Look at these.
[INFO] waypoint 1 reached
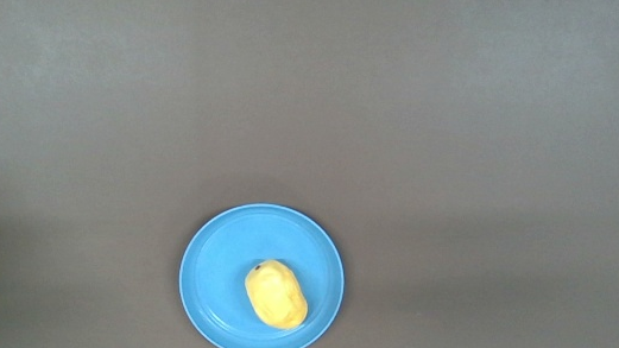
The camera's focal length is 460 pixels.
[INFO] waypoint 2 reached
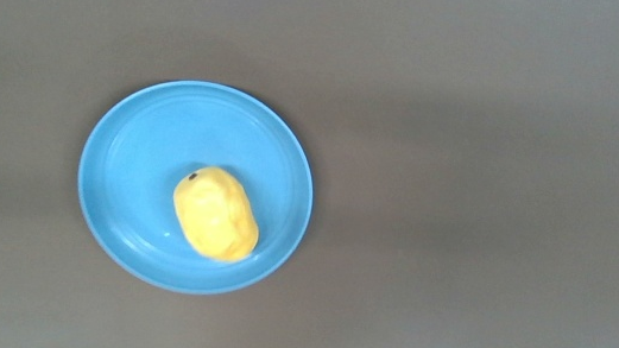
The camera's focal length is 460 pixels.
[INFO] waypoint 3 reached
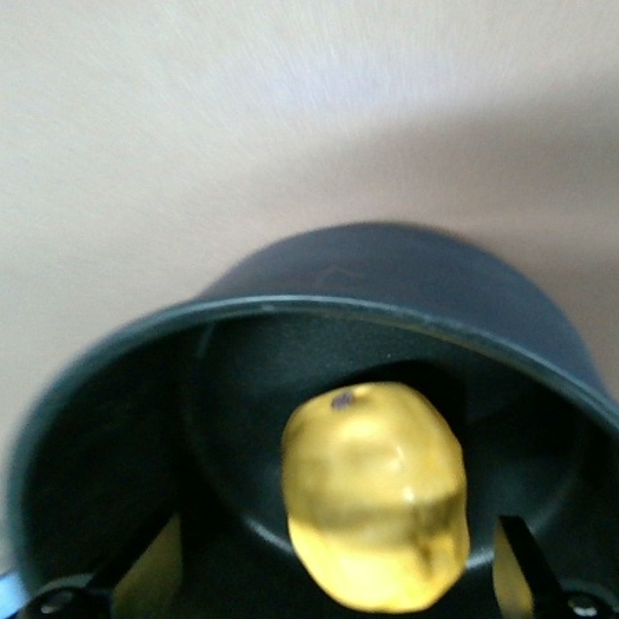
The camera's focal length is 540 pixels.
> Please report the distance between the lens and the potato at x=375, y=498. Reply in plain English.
The camera depth at the potato at x=375, y=498 is 0.154 meters.
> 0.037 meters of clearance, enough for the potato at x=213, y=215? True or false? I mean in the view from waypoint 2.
false
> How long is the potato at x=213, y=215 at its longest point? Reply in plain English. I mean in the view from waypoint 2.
The longest visible dimension of the potato at x=213, y=215 is 0.086 meters.
